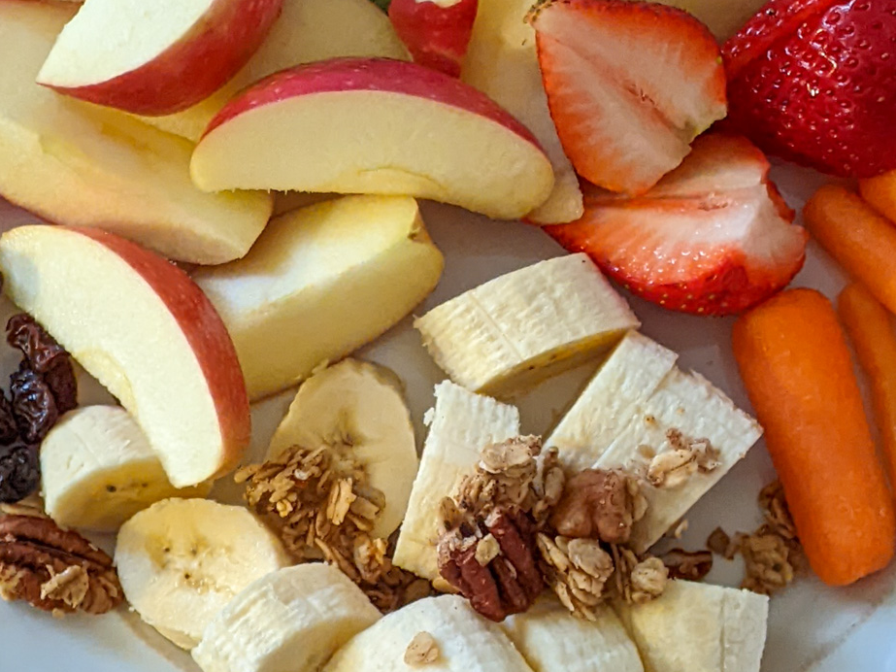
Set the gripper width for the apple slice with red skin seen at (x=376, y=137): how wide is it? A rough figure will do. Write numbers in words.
twenty-four millimetres
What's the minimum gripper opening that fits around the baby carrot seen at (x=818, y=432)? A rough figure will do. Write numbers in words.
nineteen millimetres
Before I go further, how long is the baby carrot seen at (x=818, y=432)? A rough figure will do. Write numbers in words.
fifty-five millimetres
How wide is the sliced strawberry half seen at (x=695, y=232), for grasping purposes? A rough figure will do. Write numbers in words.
thirty-three millimetres
